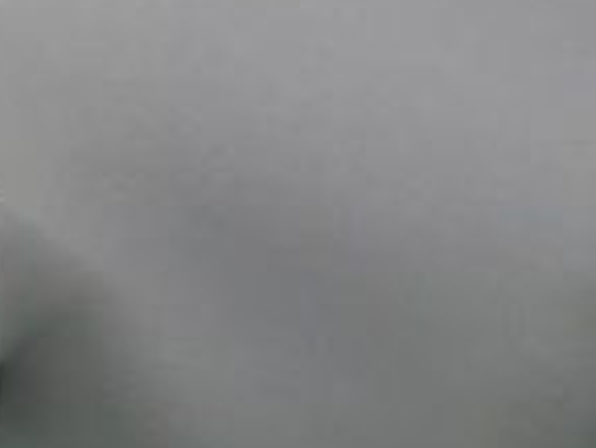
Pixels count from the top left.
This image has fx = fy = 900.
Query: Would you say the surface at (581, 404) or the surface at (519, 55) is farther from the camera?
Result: surface at (519, 55)
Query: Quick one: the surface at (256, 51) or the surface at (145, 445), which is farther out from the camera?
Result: surface at (256, 51)
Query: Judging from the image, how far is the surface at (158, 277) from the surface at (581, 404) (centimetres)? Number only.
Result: 5.0
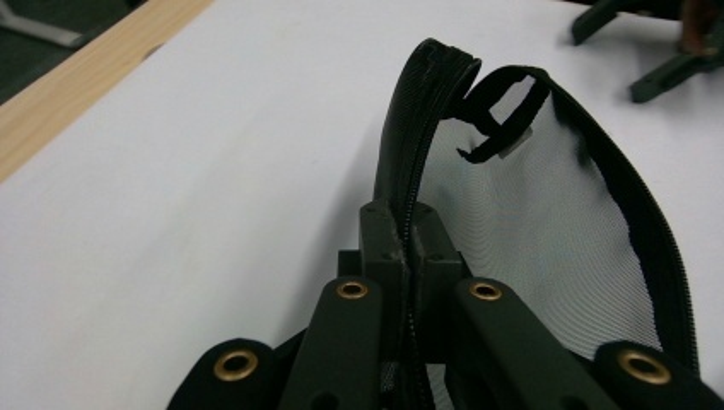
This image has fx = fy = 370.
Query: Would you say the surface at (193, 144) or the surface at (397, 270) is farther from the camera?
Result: surface at (193, 144)
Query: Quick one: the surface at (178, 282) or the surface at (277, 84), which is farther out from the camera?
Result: surface at (277, 84)
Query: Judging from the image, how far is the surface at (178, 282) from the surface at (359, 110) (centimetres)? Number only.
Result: 17.0
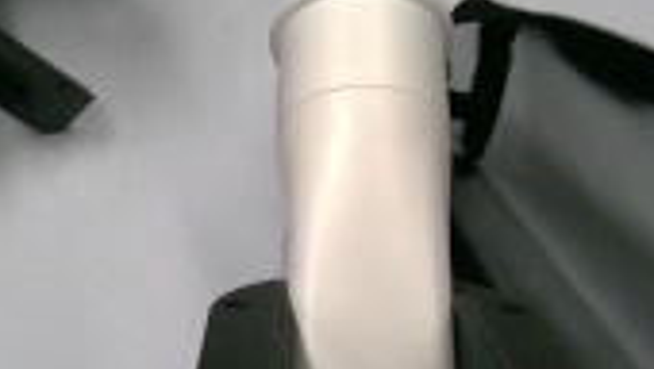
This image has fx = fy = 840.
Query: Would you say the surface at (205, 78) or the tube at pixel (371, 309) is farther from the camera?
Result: surface at (205, 78)
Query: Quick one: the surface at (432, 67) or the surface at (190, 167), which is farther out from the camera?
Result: surface at (190, 167)
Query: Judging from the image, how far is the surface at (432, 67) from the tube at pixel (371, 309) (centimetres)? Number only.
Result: 5.9
